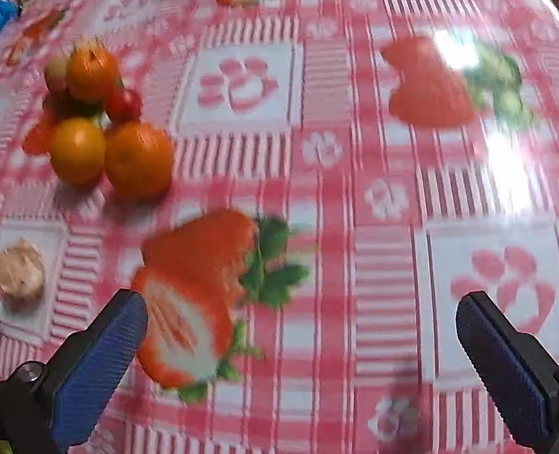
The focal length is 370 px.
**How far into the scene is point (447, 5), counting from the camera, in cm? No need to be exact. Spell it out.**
twenty centimetres

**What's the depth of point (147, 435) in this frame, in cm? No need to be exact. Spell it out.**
fourteen centimetres

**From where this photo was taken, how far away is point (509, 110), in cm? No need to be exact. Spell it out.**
sixteen centimetres

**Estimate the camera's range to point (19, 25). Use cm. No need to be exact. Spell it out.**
thirty-two centimetres

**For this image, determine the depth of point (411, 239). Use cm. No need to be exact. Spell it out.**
fifteen centimetres

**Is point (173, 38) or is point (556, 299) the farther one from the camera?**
point (173, 38)

